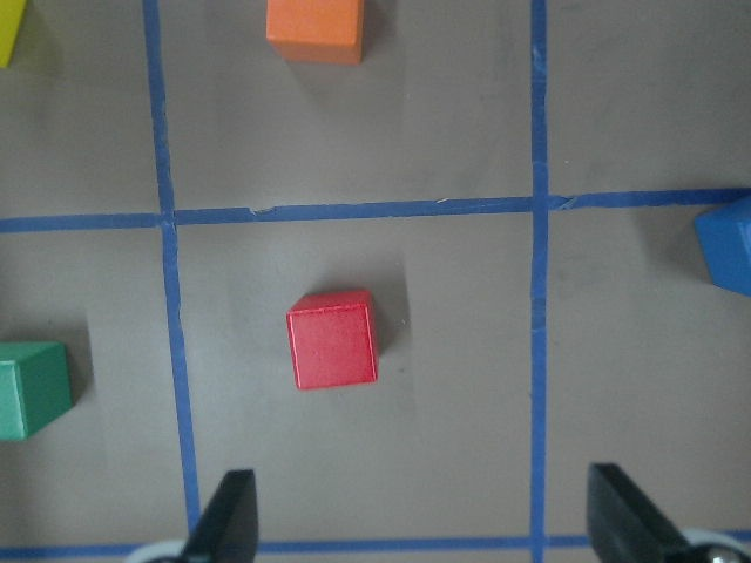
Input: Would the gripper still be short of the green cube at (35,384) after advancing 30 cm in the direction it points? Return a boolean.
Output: false
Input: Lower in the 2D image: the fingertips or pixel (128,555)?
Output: Pixel (128,555).
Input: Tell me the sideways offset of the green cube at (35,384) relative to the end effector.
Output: 22.8 cm to the left.
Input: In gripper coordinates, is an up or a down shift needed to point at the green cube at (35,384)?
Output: Down.
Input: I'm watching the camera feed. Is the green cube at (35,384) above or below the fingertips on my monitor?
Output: Above.
